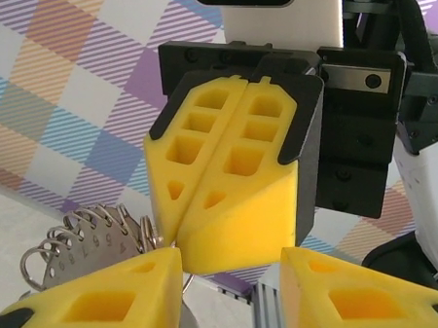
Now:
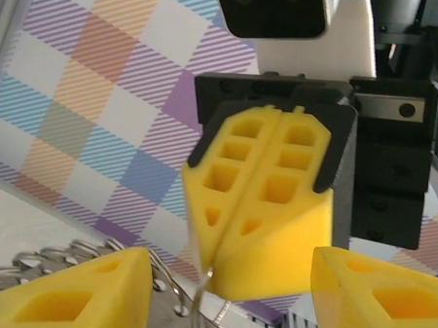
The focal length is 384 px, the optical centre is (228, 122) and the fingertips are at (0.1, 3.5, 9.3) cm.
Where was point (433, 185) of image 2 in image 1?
[395, 154]
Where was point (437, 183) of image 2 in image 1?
[399, 151]
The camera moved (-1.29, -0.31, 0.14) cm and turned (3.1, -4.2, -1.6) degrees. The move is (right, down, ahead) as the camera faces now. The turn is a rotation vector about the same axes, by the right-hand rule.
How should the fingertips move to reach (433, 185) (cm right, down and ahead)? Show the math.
Match in image 1: (395, 154)
Lens distortion: too large to triangulate
Depth by eye ~ 28.1 cm
Right of the camera ~ 15.2 cm
Down from the camera ~ 4.6 cm
Offset = (right, down, depth) - fingertips = (15.2, 4.6, 28.1) - (0.1, 3.5, 9.3) = (15.1, 1.1, 18.8) cm
Between the fingers? no
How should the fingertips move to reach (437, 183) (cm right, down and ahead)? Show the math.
Match in image 1: (399, 151)
Lens distortion: small
Without the rotation = (399, 151) rotated by (-3.1, 4.2, 1.6) degrees = (434, 179)
Shift in y = 179 - 183 = -4 px, too small to triangulate
Depth by eye ~ 27.2 cm
Right of the camera ~ 15.0 cm
Down from the camera ~ 4.3 cm
Offset = (right, down, depth) - fingertips = (15.0, 4.3, 27.2) - (0.1, 3.5, 9.3) = (14.9, 0.8, 17.9) cm
Between the fingers? no
